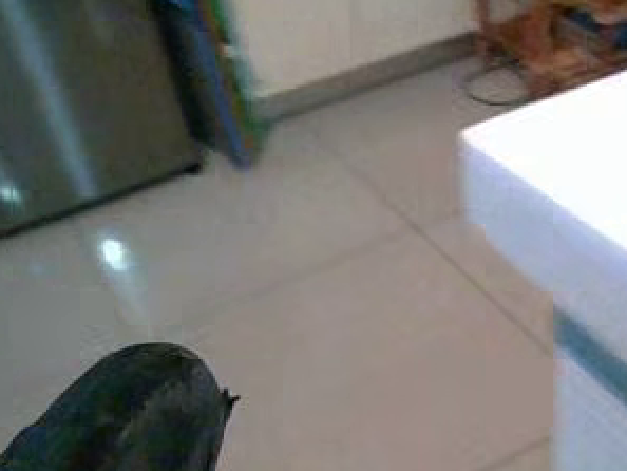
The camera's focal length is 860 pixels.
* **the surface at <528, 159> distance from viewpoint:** 8.9 inches
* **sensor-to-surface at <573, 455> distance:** 10.6 inches
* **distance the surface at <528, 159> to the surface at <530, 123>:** 0.8 inches
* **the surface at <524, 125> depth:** 9.5 inches
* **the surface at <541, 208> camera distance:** 8.5 inches
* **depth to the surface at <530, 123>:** 9.5 inches
